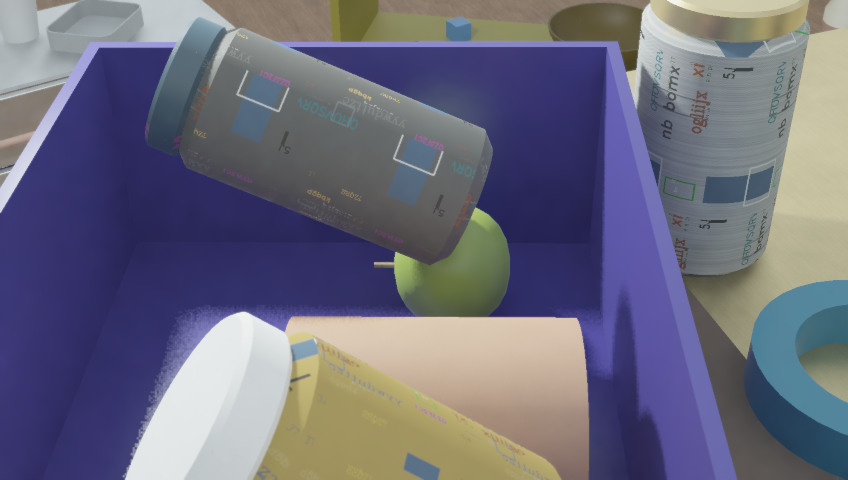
Prompt: Who's farther from the camera here, the jar at pixel column 319, row 140 or the surface at column 846, row 30? Answer in JSON.
Response: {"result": "surface at column 846, row 30"}

Prompt: Who's farther from the camera here, the surface at column 544, row 245 or the surface at column 542, row 417? Answer in JSON.
Response: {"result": "surface at column 544, row 245"}

Prompt: Who's farther from the camera here, the surface at column 591, row 381 or the surface at column 630, row 22? Answer in JSON.
Response: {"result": "surface at column 630, row 22"}

Prompt: Who's farther from the camera here, the surface at column 470, row 189 or the surface at column 802, row 294? Answer in JSON.
Response: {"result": "surface at column 802, row 294"}

